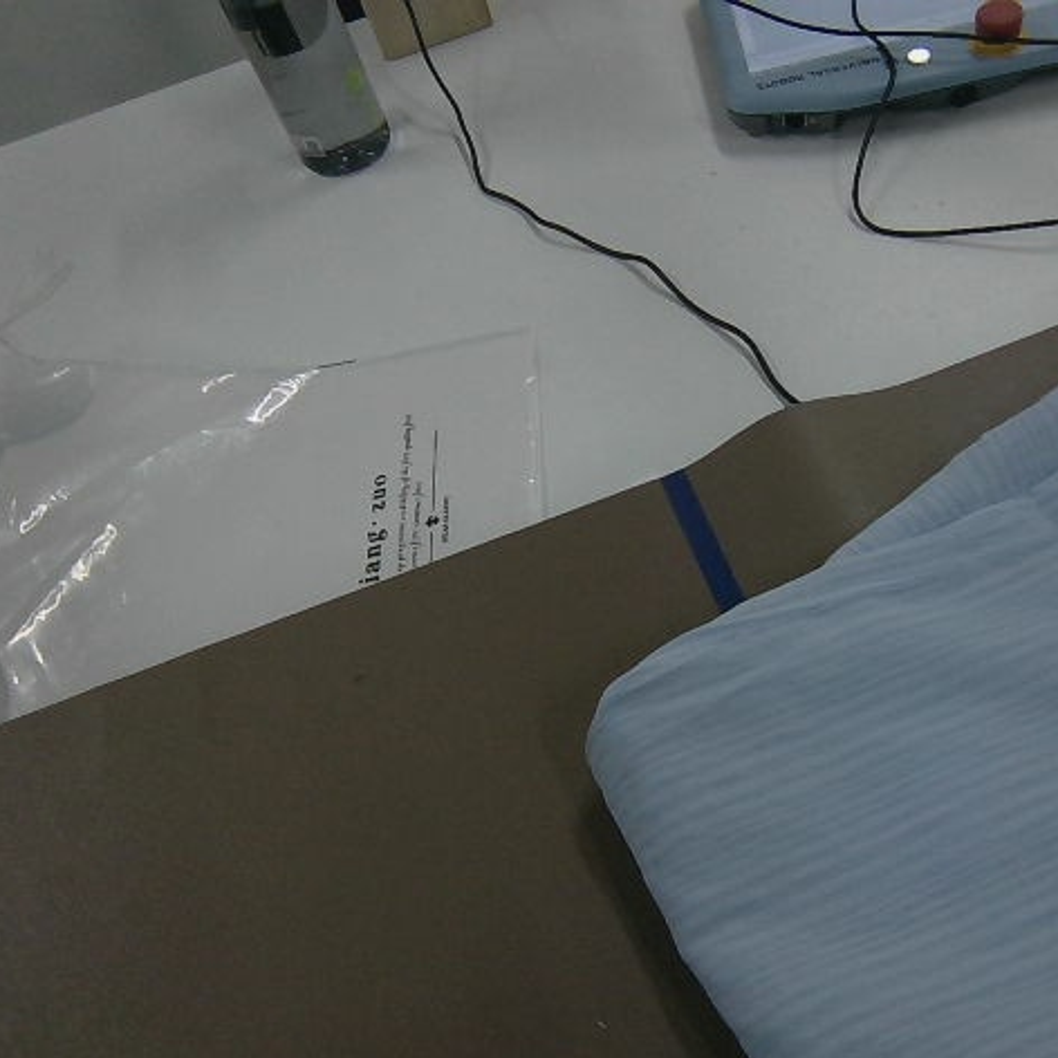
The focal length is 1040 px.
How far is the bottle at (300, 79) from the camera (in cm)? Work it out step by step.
Real size ≈ 6.7 cm
Opposite edges: (269, 95), (358, 51)
Size in the image = √((358 - 269)² + (95 - 51)²) = 99 px
Distance from the camera = focal length · real size / size in the image = 1040 · 6.7 / 99 = 70.4 cm
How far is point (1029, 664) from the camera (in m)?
0.32
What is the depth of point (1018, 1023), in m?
0.26
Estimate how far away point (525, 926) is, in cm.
31.5
